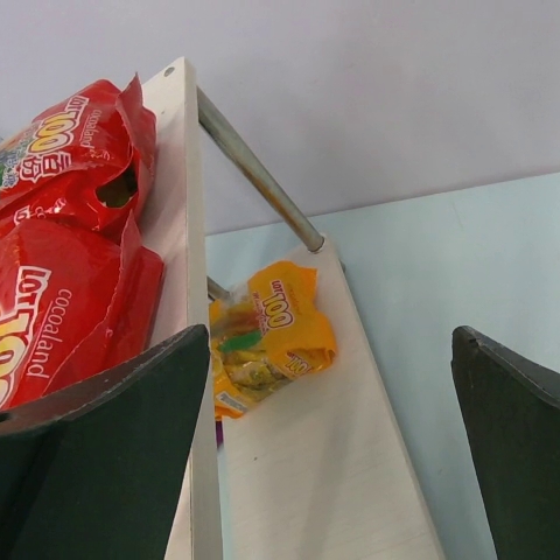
Along where the gripper points, the separation between its tips and the orange-yellow bag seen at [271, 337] is 18.0 cm.
The orange-yellow bag lies to the gripper's left.
